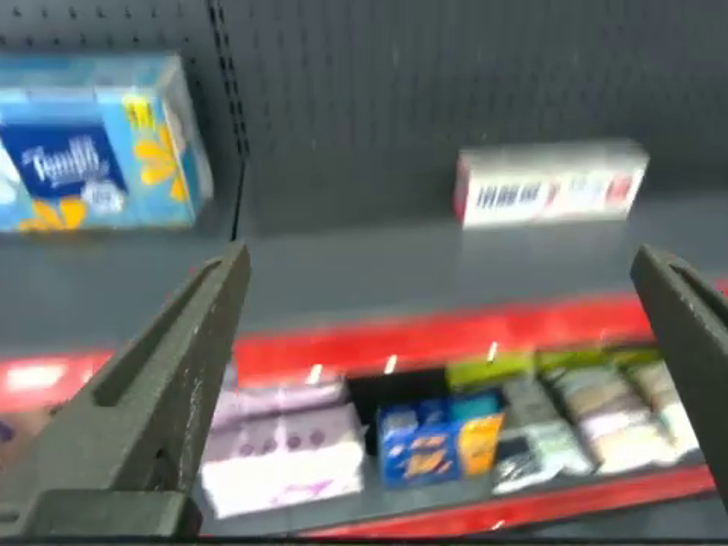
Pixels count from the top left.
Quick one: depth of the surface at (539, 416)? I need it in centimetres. 76.4 cm
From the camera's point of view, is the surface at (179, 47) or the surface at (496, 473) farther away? the surface at (496, 473)
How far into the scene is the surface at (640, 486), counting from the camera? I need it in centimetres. 72.7 cm
